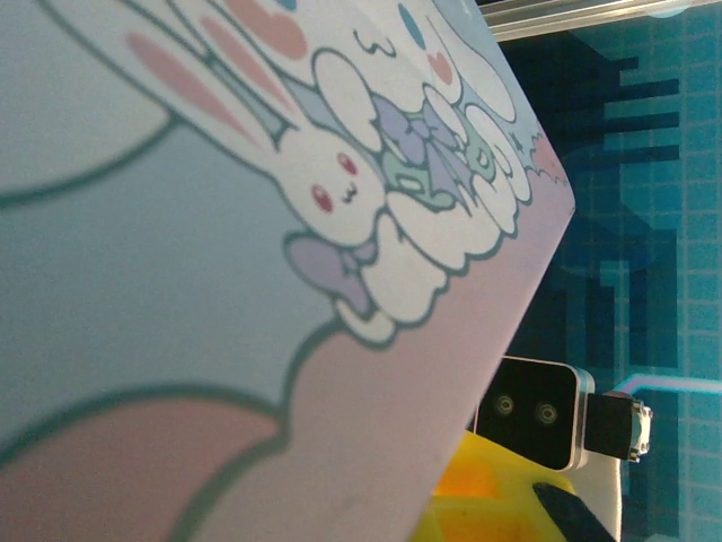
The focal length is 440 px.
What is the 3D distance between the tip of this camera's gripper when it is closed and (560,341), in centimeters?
57.3

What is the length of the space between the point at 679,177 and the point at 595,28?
23.8 cm

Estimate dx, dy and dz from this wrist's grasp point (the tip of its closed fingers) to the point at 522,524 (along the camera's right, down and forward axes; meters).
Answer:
(0.019, -0.003, -0.040)

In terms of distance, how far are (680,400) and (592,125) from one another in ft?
1.222

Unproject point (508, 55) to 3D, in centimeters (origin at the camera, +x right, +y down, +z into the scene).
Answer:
(22.0, -32.0, 65.1)

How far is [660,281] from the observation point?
556 millimetres

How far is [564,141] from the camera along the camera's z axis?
24.10 inches

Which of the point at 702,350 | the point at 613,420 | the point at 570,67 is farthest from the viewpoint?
the point at 570,67

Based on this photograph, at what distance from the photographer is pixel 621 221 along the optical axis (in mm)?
578

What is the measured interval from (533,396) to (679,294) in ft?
1.623

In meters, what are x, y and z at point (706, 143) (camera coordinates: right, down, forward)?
(0.437, -0.160, 0.549)

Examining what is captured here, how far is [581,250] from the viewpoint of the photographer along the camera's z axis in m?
0.593

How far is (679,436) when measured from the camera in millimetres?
534

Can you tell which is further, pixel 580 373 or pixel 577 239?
pixel 577 239

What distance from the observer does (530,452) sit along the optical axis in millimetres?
175

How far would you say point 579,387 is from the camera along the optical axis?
0.172 metres

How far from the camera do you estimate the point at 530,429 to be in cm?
17.7

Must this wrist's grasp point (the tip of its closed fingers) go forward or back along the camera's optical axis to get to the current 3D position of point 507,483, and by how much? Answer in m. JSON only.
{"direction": "back", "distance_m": 0.032}

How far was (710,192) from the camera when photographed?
544 millimetres

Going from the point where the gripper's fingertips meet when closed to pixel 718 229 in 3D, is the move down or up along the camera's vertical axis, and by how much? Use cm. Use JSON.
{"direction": "up", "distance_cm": 8.5}

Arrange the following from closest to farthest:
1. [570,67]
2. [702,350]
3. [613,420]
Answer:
[613,420] < [702,350] < [570,67]

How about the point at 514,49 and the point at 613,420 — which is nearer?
the point at 613,420

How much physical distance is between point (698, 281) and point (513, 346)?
0.238 meters

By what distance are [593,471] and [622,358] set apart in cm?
46.7

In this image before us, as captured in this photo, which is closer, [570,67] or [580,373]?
[580,373]

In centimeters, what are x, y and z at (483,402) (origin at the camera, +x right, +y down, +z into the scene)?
(5.3, 5.7, 19.0)

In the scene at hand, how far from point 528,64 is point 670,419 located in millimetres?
515
